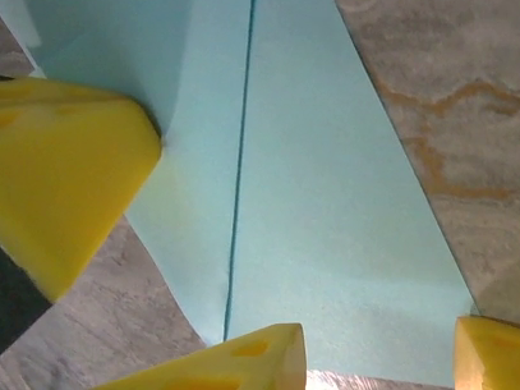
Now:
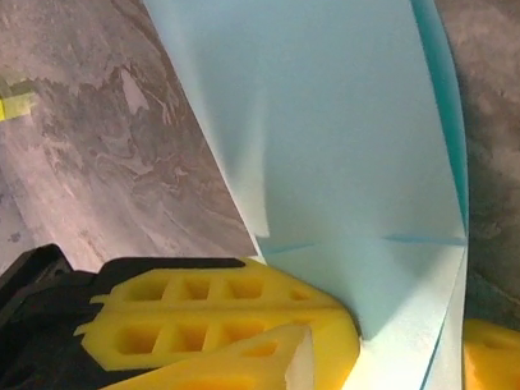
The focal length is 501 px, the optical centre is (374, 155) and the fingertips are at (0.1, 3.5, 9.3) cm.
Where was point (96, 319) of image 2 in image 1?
out of view
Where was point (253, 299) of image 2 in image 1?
[15, 99]
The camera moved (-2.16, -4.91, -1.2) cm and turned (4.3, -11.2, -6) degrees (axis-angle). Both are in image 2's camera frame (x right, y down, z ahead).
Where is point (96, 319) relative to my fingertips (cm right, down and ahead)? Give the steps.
Match in image 1: out of view, so can't triangulate
Depth by eye: about 12.0 cm
Right of the camera: about -6.8 cm
Down from the camera: about 4.0 cm
From the fingertips = (right, down, depth) - fingertips = (-6.8, 4.0, 12.0) - (0.1, 3.5, 9.3) = (-6.9, 0.5, 2.7) cm
Between the fingers? no
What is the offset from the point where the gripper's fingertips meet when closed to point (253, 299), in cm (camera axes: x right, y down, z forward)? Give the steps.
Match in image 1: (15, 99)
Lens distortion: small
Without the rotation = (15, 99) rotated by (-4.3, 11.2, 6) degrees = (153, 113)
Shift in y = 113 - 299 = -186 px
Pixels from centre = 113 - 155 = -42 px
Depth = (focal length * move down - pixels from centre * move ahead) / shift = (501 * (-4.91) - (-42) * (-1.2)) / (-186) = (-2459.91 - 50.4) / (-186) = -2510.31 / (-186) = 13.5 cm
Right of the camera = (x - centre x) * depth / focal length = (253 - 374) * 13.5 / 501 = -3.3 cm
Down from the camera = (y - centre y) * depth / focal length = (299 - 155) * 13.5 / 501 = 3.9 cm
From the fingertips = (right, down, depth) - fingertips = (-3.3, 3.9, 13.5) - (0.1, 3.5, 9.3) = (-3.4, 0.4, 4.2) cm
Between the fingers? no
